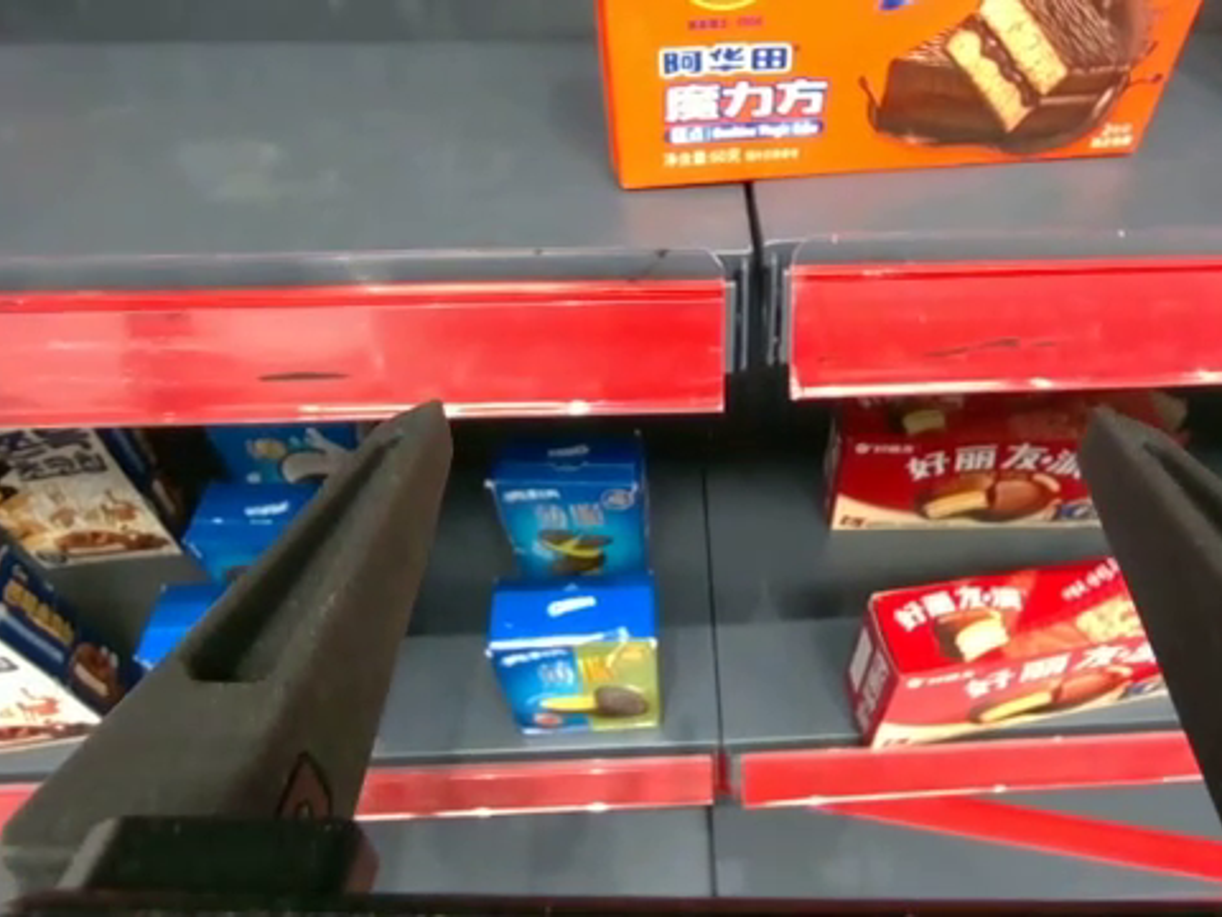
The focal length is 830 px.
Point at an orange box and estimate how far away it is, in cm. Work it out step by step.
Pixel: (762, 87)
Endpoints: (607, 94), (1159, 94)
Size in the image = 1159 - 607 = 552 px
Actual size ≈ 17.3 cm
Distance = focal length · actual size / size in the image = 830 · 17.3 / 552 = 26.0 cm
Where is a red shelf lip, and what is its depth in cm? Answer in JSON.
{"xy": [1108, 322], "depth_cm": 25.7}
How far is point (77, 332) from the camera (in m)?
0.241
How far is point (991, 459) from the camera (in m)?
0.600
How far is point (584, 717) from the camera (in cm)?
54.7
